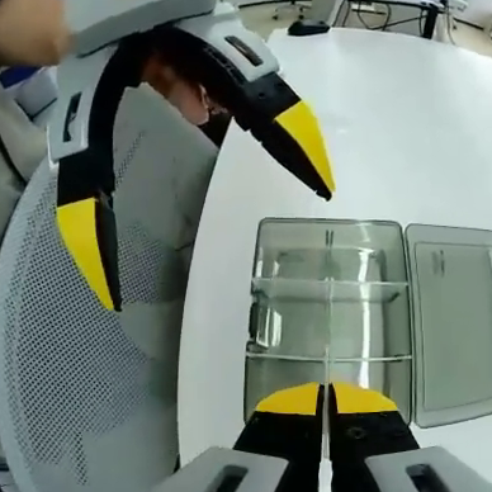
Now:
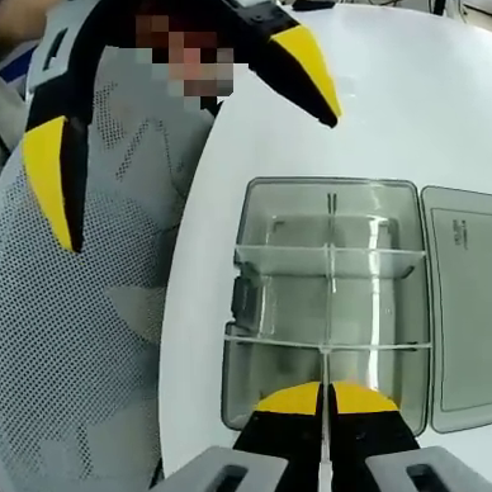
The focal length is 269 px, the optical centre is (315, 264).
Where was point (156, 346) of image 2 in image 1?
[172, 362]
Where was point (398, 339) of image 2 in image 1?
[386, 352]
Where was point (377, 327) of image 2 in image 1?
[367, 343]
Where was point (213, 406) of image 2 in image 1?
[229, 413]
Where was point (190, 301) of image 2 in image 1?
[206, 322]
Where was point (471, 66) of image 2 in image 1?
[456, 95]
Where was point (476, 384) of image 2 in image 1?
[452, 388]
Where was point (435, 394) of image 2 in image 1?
[417, 397]
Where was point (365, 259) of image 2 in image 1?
[358, 288]
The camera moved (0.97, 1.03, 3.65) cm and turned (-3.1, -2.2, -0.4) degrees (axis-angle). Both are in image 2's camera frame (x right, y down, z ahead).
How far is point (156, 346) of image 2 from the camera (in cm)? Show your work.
Same point in image 1: (172, 362)
Lens distortion: too large to triangulate
Depth by eye ~ 21.3 cm
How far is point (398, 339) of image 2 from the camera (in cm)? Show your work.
Same point in image 1: (386, 352)
Lens distortion: too large to triangulate
Depth by eye ~ 18.1 cm
